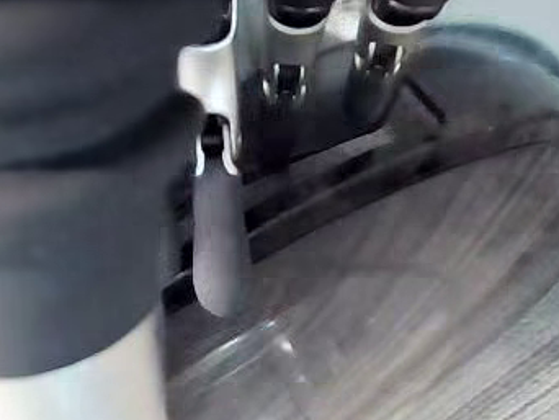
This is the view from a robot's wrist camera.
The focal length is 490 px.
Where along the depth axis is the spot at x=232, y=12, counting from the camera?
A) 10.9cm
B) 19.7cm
A)
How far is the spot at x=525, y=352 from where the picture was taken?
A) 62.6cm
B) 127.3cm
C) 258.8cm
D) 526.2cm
A)
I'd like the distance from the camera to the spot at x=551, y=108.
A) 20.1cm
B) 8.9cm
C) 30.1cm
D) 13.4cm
A)
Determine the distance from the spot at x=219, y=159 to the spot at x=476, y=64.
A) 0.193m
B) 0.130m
B)
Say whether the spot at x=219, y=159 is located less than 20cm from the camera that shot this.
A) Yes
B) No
A)
